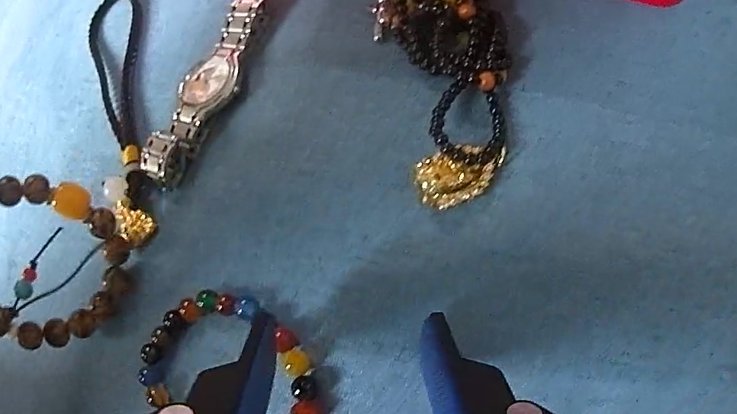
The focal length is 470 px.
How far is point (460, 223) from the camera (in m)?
0.132
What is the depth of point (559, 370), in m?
0.110
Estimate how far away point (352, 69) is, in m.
0.161
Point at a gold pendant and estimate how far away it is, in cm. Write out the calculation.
Pixel: (443, 181)
Opposite edges: (414, 183), (493, 177)
Apparent size = √((493 − 414)² + (183 − 177)²) = 79 px
Actual size ≈ 2.3 cm
Distance = focal length × actual size / apparent size = 470 × 2.3 / 79 = 13.7 cm
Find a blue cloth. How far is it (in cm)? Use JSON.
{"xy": [714, 235], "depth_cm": 10.6}
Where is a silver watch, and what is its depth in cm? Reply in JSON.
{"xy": [214, 81], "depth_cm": 17.2}
